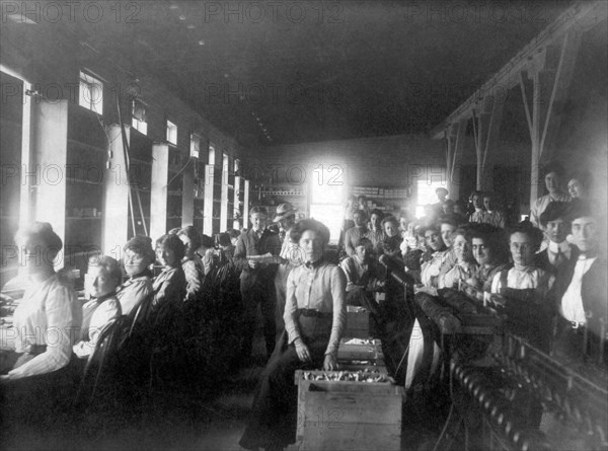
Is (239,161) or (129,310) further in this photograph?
(239,161)

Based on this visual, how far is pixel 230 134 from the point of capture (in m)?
12.7

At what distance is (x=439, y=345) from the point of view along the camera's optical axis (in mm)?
2588

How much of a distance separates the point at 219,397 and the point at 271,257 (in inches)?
69.1

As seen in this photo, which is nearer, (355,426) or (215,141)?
(355,426)

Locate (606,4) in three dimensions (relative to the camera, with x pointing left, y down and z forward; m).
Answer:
(-2.73, -2.00, 4.65)

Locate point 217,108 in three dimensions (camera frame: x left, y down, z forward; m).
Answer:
(1.60, -2.15, 9.50)

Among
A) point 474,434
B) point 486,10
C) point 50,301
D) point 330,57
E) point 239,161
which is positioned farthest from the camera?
point 239,161

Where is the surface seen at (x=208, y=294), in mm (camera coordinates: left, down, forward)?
(900, 648, 4840)

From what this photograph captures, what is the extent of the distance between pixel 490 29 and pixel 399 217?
673 cm

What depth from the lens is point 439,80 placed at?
8297 mm

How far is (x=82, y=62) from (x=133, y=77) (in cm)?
120

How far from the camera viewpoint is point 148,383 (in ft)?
11.4

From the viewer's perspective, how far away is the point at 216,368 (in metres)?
4.39

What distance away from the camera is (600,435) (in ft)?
4.40

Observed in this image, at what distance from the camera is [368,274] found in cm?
541

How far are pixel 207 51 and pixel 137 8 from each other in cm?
137

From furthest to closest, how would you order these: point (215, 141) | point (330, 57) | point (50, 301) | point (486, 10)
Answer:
point (215, 141) > point (330, 57) > point (486, 10) > point (50, 301)

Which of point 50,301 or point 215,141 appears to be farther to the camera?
point 215,141

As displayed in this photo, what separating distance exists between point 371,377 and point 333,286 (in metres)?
0.66

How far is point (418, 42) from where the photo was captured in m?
6.23

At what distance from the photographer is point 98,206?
5.50 meters

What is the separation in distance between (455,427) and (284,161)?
12.1m
